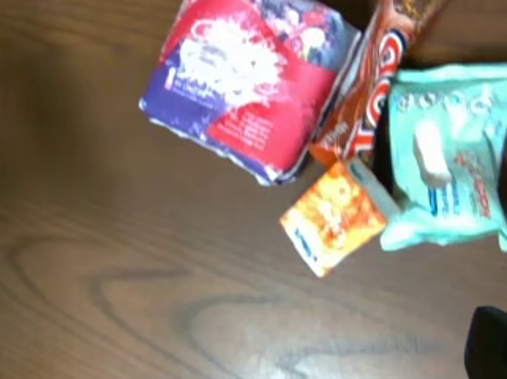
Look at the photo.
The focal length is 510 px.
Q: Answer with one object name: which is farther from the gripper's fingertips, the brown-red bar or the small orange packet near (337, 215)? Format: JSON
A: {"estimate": "brown-red bar"}
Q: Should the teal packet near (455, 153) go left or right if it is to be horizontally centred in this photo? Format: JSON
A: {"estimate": "left"}
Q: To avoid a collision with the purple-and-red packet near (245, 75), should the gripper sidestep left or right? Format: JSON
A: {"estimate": "left"}
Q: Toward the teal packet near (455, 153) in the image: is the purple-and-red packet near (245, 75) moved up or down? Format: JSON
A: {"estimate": "down"}
